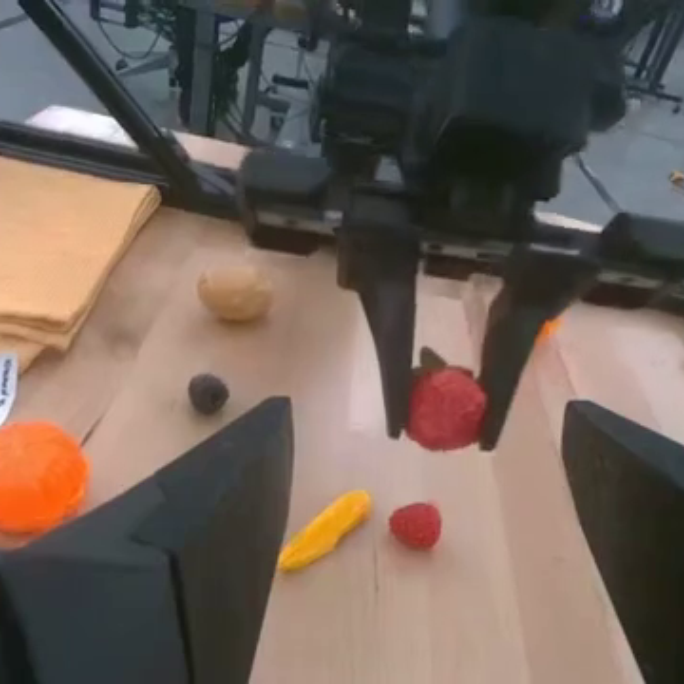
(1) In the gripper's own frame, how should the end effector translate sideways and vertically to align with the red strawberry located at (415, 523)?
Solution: right by 1.5 cm, then down by 14.8 cm
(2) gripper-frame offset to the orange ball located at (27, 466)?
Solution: left by 16.3 cm, then down by 9.6 cm, then forward by 14.1 cm
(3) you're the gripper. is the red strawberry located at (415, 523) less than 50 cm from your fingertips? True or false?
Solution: true
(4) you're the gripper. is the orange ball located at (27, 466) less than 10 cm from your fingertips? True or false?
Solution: false
